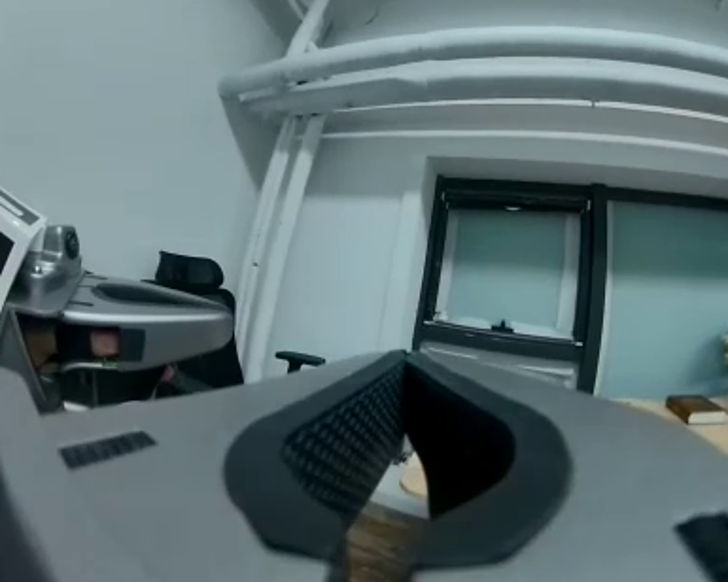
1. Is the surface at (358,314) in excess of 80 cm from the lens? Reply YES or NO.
YES
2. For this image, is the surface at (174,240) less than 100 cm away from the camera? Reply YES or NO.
NO
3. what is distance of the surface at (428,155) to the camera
129 cm
